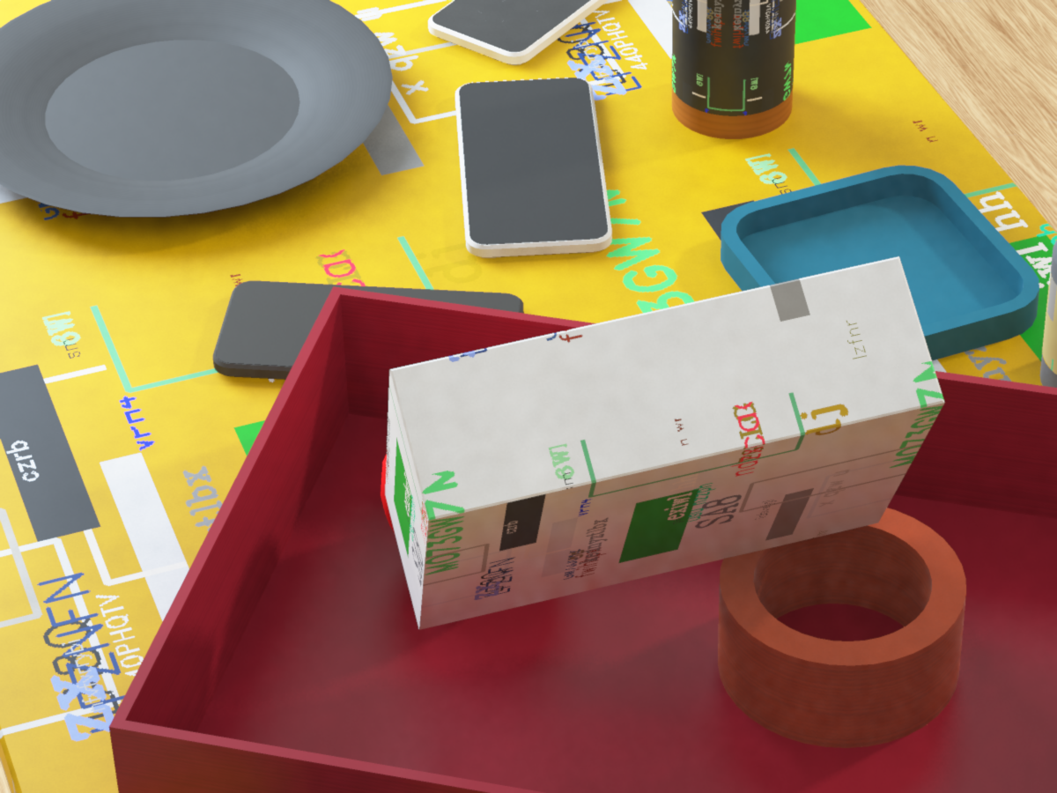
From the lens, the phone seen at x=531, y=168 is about 1.67m away.
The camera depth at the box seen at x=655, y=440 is 1.21m.
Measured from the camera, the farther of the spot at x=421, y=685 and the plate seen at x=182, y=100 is the plate seen at x=182, y=100.
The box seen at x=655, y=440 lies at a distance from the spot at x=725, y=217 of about 0.46m.
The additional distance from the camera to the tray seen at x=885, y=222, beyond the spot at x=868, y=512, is 0.28m.
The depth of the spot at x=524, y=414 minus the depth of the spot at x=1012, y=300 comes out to -0.35m.
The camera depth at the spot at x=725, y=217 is 1.65m.
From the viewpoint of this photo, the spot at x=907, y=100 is 1.73m away.
